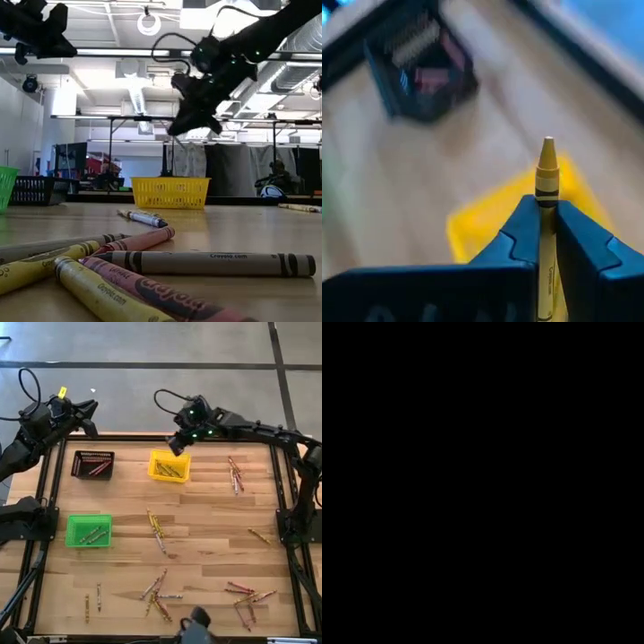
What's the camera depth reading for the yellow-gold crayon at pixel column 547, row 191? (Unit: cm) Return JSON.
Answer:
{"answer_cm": 9.1}
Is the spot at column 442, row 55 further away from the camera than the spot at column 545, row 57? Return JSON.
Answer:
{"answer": true}
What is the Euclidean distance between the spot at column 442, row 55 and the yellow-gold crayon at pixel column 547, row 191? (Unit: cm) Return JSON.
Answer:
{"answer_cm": 35.8}
